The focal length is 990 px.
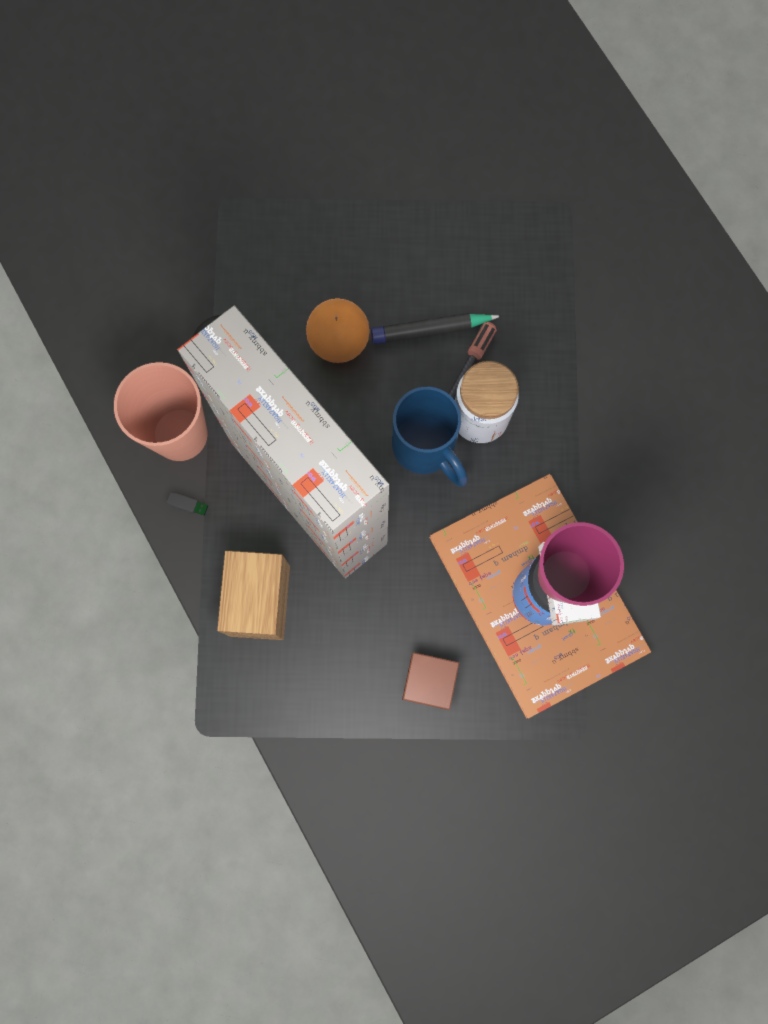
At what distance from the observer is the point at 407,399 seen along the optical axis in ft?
3.316

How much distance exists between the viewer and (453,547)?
105.2 cm

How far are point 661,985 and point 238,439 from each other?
145.8 centimetres

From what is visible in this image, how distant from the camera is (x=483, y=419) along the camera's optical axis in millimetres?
1003

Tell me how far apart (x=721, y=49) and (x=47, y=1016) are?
243.0 centimetres

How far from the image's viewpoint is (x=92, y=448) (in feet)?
6.651

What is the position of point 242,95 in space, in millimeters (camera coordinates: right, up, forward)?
(-168, 493, 1168)

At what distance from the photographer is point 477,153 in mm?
1154

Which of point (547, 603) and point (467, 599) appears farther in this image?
point (467, 599)

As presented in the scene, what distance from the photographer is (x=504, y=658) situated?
40.55 inches

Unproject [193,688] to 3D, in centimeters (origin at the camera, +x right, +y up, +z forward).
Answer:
(-37.4, -34.6, 193.5)

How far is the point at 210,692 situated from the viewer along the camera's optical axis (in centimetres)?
103.4

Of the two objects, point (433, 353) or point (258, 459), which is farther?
point (433, 353)

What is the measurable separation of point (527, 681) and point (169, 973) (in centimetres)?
119.2

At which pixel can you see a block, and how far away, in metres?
(254, 595), 0.968 metres

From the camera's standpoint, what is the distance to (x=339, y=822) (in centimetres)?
101.0

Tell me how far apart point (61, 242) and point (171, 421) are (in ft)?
0.832

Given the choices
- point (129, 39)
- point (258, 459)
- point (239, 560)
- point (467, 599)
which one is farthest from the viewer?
point (129, 39)
